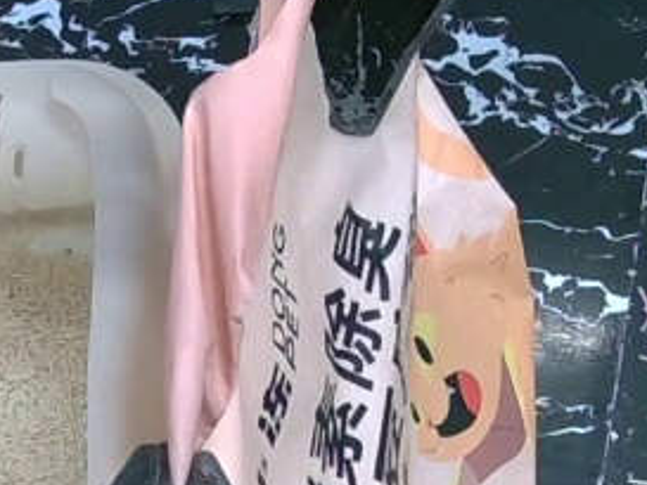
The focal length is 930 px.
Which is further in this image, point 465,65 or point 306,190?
point 465,65

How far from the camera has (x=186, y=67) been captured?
20.72 inches

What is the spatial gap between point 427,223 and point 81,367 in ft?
0.611

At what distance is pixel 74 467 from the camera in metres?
0.401

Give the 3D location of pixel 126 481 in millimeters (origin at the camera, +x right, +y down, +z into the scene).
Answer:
(-26, 32, 119)

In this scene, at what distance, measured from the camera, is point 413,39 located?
244mm

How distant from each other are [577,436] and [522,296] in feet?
0.290

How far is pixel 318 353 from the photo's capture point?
22.4 cm

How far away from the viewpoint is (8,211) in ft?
1.317

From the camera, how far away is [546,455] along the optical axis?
0.415m

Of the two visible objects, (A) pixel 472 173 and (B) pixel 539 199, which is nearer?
(A) pixel 472 173

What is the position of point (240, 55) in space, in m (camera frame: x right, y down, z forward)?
(-0.048, -0.103, 0.529)

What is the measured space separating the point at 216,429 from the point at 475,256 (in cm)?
22.7

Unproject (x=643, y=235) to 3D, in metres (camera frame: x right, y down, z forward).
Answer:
(0.154, -0.002, 0.482)

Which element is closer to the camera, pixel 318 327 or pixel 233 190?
pixel 233 190

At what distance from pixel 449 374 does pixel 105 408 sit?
0.410 feet

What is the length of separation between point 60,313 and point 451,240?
201 mm

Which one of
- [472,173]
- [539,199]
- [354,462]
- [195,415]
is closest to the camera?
[195,415]

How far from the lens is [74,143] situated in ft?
1.281

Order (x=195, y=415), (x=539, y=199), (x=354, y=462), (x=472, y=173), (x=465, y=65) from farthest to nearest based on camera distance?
(x=465, y=65) → (x=539, y=199) → (x=472, y=173) → (x=354, y=462) → (x=195, y=415)

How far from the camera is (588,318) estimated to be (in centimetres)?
44.7

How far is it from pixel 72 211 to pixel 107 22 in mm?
159

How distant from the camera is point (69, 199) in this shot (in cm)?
39.5
